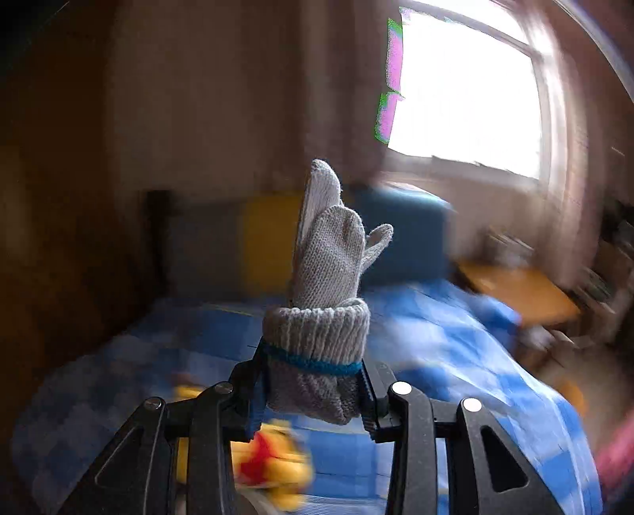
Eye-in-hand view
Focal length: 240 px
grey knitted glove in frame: yep
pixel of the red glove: no red glove in view
